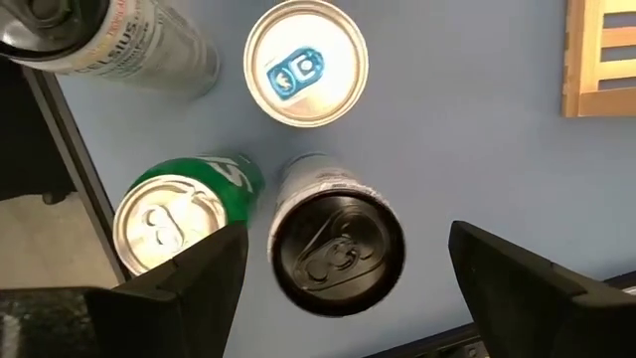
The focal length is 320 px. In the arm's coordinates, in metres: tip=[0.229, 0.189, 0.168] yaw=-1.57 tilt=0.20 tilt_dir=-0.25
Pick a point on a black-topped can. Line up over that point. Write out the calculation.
Black-topped can: pixel (336, 247)
Where the gripper would land: (345, 221)
Gap right in the image ~ -0.004 m
Gap up in the image ~ -0.011 m
Image right, in the arm's axes = (cos(yaw), sin(yaw)) = (cos(-1.57), sin(-1.57)) = (0.001, -1.000)
Image up, in the arm's axes = (-sin(yaw), cos(yaw)) = (1.000, 0.001)
Move = gap right * image right + gap up * image up = -0.004 * (0.001, -1.000) + (-0.011) * (1.000, 0.001) = (-0.011, 0.004) m
New position = tip + move = (0.229, 0.189) + (-0.011, 0.004) = (0.218, 0.193) m
Distance to move = sqrt((-0.011)**2 + 0.004**2) = 0.012 m
Lined up to begin with (within 0.02 m)? 0.012 < 0.02, so yes
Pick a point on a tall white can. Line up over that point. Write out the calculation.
Tall white can: pixel (118, 36)
Where the gripper would land: (345, 221)
Gap right in the image ~ -0.083 m
Gap up in the image ~ 0.067 m
Image right, in the arm's axes = (cos(yaw), sin(yaw)) = (cos(-1.57), sin(-1.57)) = (0.001, -1.000)
Image up, in the arm's axes = (-sin(yaw), cos(yaw)) = (1.000, 0.001)
Move = gap right * image right + gap up * image up = -0.083 * (0.001, -1.000) + 0.067 * (1.000, 0.001) = (0.067, 0.083) m
New position = tip + move = (0.229, 0.189) + (0.067, 0.083) = (0.296, 0.272) m
Distance to move = sqrt(0.067**2 + 0.083**2) = 0.107 m
Lined up to begin with (within 0.02 m)? 0.107 >= 0.02, so no
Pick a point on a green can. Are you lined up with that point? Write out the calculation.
Green can: pixel (171, 224)
Where the gripper would land: (345, 221)
Gap right in the image ~ -0.076 m
Gap up in the image ~ -0.008 m
Image right, in the arm's axes = (cos(yaw), sin(yaw)) = (cos(-1.57), sin(-1.57)) = (0.001, -1.000)
Image up, in the arm's axes = (-sin(yaw), cos(yaw)) = (1.000, 0.001)
Move = gap right * image right + gap up * image up = -0.076 * (0.001, -1.000) + (-0.008) * (1.000, 0.001) = (-0.008, 0.076) m
New position = tip + move = (0.229, 0.189) + (-0.008, 0.076) = (0.221, 0.265) m
Distance to move = sqrt((-0.008)**2 + 0.076**2) = 0.076 m
Lined up (within 0.02 m)? 0.076 >= 0.02, so no
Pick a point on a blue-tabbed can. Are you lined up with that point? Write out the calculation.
Blue-tabbed can: pixel (305, 61)
Where the gripper would land: (345, 221)
Gap right in the image ~ -0.016 m
Gap up in the image ~ 0.063 m
Image right, in the arm's axes = (cos(yaw), sin(yaw)) = (cos(-1.57), sin(-1.57)) = (0.001, -1.000)
Image up, in the arm's axes = (-sin(yaw), cos(yaw)) = (1.000, 0.001)
Move = gap right * image right + gap up * image up = -0.016 * (0.001, -1.000) + 0.063 * (1.000, 0.001) = (0.063, 0.016) m
New position = tip + move = (0.229, 0.189) + (0.063, 0.016) = (0.292, 0.205) m
Distance to move = sqrt(0.063**2 + 0.016**2) = 0.065 m
Lined up (within 0.02 m)? 0.065 >= 0.02, so no
